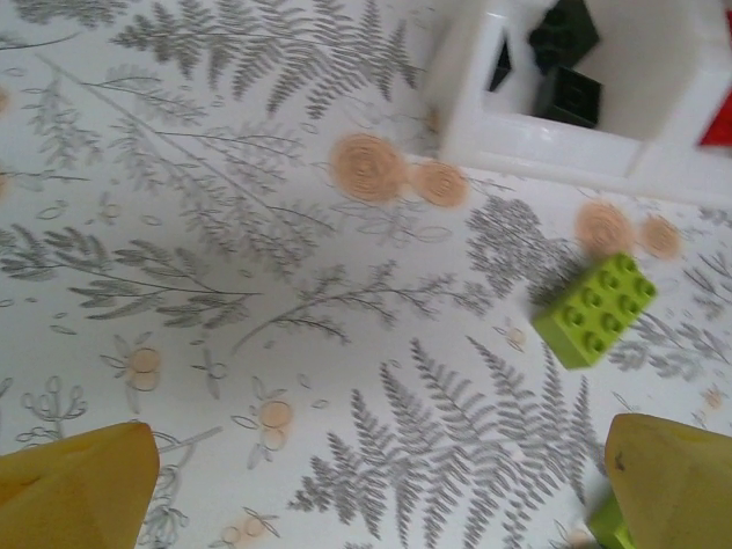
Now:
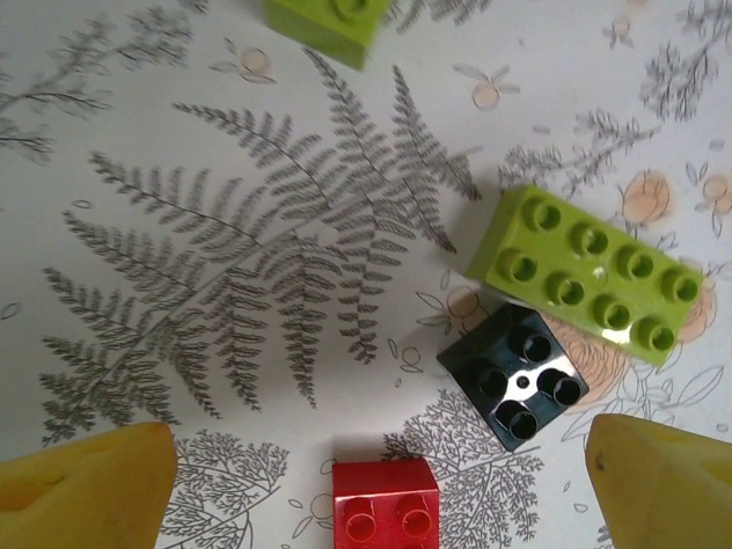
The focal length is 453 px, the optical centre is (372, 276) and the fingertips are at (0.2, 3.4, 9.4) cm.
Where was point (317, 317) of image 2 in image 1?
[493, 506]
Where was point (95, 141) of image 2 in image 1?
[419, 333]
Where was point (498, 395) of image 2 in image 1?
out of view
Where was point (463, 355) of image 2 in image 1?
out of view
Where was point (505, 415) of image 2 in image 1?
out of view
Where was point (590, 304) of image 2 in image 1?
out of view
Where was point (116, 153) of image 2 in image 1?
[426, 345]
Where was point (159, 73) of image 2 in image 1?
[467, 316]
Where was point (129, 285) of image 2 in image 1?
[395, 425]
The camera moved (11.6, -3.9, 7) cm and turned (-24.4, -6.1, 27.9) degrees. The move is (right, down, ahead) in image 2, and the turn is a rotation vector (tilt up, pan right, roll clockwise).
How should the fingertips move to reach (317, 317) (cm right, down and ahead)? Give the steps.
Same point in image 1: (493, 506)
Lens distortion: small
Corrected for the turn = (493, 506) rotated by (24.4, 6.1, -27.9) degrees = (578, 219)
Disparity in x = 578 - 317 = 261 px
Pixels from centre = 578 - 372 = 206 px
Depth = (focal length * move right - pixels from centre * move ahead) / disparity = (453 * 11.6 - 206 * 7) / 261 = (5254.8 - 1442) / 261 = 3812.8 / 261 = 14.6 cm
Right of the camera = (x - centre x) * depth / focal length = (317 - 372) * 14.6 / 453 = -1.8 cm
Down from the camera = (y - centre y) * depth / focal length = (317 - 276) * 14.6 / 453 = 1.3 cm
Offset = (right, down, depth) - fingertips = (-1.8, 1.3, 14.6) - (0.2, 3.4, 9.4) = (-2.0, -2.1, 5.2) cm
Between the fingers? no
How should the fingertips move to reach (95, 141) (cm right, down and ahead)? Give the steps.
Same point in image 1: (419, 333)
Lens distortion: small
Corrected for the turn = (419, 333) rotated by (24.4, 6.1, -27.9) degrees = (445, 99)
Disparity in x = 445 - 95 = 350 px
Pixels from centre = 445 - 372 = 73 px
Depth = (focal length * move right - pixels from centre * move ahead) / disparity = (453 * 11.6 - 73 * 7) / 350 = (5254.8 - 511) / 350 = 4743.8 / 350 = 13.6 cm
Right of the camera: about -8.5 cm
Down from the camera: about -4.1 cm
Offset = (right, down, depth) - fingertips = (-8.5, -4.1, 13.6) - (0.2, 3.4, 9.4) = (-8.7, -7.5, 4.2) cm
Between the fingers? no
